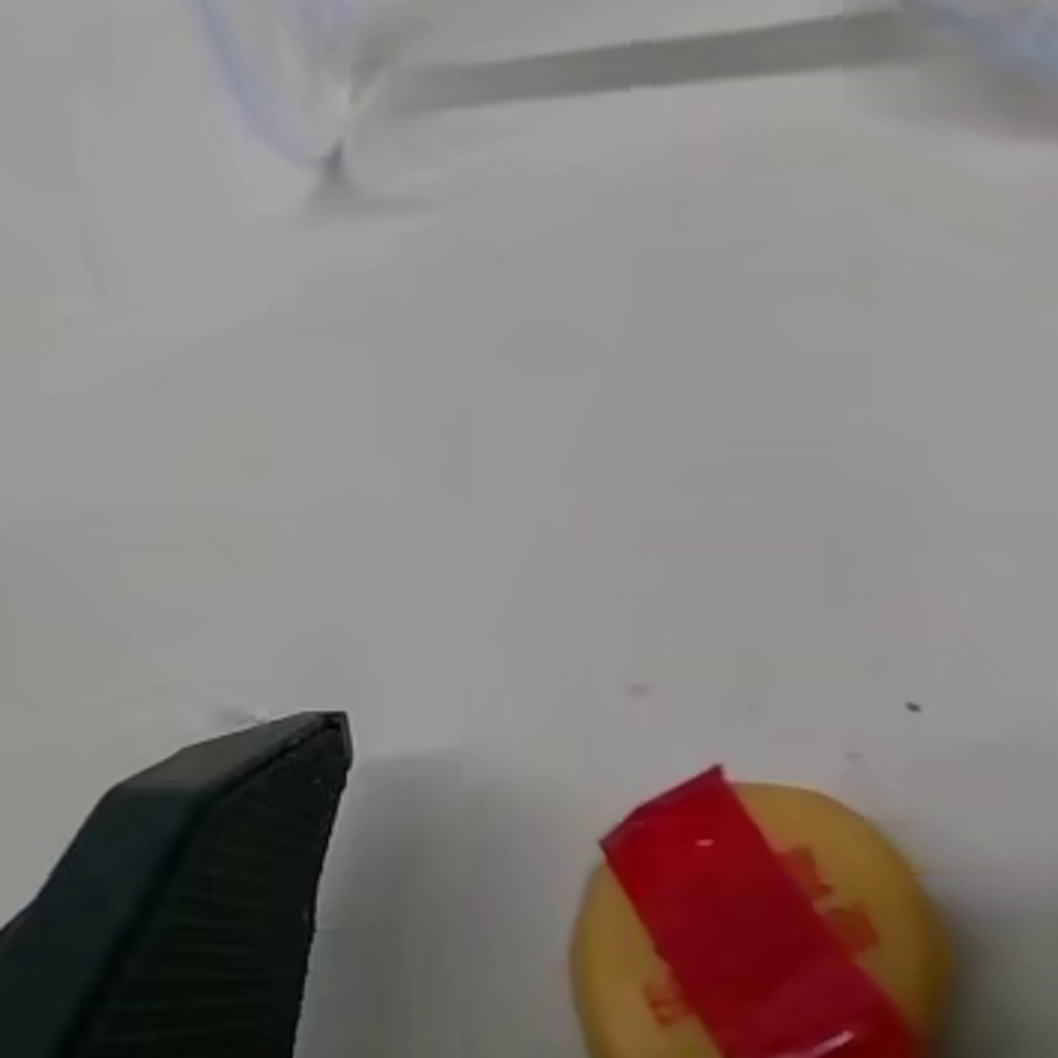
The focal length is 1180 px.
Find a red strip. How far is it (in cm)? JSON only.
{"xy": [820, 1047], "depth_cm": 7.9}
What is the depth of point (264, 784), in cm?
8.2
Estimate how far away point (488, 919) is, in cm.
10.0
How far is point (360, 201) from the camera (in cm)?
16.7
